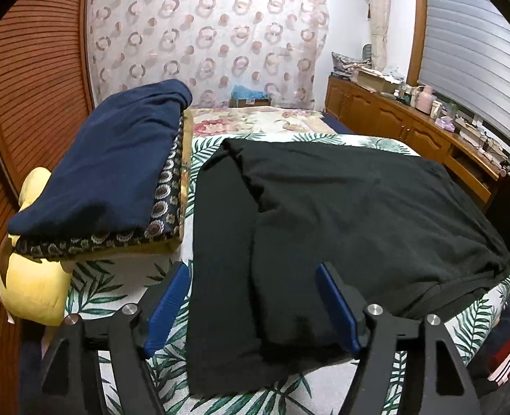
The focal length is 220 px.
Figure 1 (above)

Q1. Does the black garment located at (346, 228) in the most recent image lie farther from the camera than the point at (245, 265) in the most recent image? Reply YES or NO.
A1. YES

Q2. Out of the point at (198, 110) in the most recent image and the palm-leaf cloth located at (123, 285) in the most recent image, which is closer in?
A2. The closer one is the palm-leaf cloth located at (123, 285) in the most recent image.

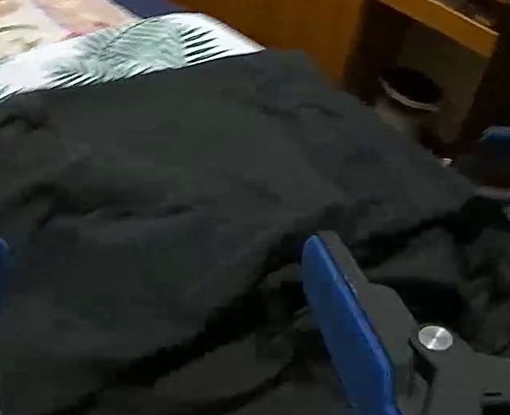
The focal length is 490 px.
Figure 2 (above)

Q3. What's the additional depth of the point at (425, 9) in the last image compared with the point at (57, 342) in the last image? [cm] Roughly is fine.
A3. The point at (425, 9) in the last image is 95cm farther back.

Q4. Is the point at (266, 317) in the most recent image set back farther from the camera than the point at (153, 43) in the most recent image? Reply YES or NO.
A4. NO

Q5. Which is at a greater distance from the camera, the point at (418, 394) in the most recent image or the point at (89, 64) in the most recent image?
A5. The point at (89, 64) in the most recent image is deeper.

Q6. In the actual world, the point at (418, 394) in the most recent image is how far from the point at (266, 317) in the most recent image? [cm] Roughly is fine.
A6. I get 17cm.

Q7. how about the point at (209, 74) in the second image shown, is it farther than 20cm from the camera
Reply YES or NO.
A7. YES

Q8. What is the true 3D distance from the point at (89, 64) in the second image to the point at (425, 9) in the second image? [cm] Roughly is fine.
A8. roughly 106cm

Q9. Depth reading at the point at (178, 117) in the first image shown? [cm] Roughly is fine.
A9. Looks like 25cm.

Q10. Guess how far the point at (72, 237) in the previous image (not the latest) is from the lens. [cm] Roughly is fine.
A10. About 12cm from the camera.

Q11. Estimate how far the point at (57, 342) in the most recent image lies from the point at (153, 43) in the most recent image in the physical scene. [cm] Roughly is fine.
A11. It comes to 31cm.

